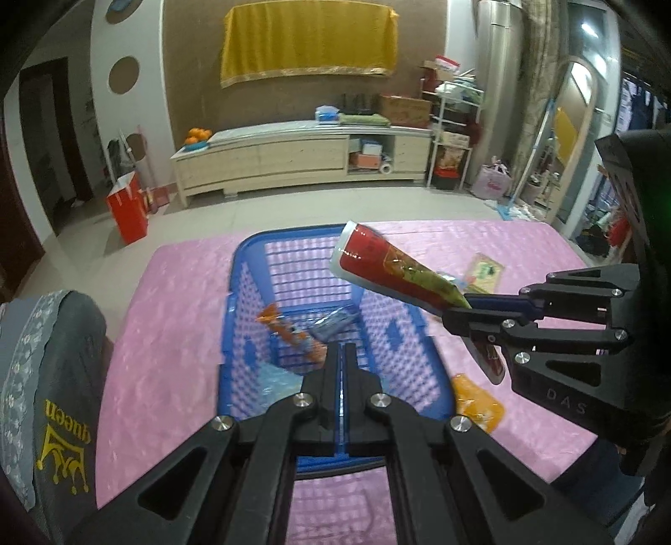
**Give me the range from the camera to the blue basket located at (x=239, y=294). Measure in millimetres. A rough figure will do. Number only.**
255

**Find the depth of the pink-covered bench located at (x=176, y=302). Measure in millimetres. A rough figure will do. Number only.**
387

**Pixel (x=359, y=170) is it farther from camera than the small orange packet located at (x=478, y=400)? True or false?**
true

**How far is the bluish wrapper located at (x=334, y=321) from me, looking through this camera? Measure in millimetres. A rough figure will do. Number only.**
353

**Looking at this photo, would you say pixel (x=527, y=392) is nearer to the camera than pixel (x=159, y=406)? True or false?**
true

